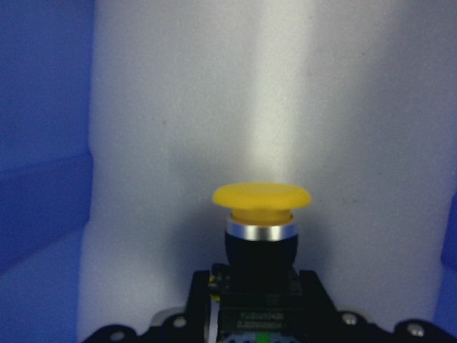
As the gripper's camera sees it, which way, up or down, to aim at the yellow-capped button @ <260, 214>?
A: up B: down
A
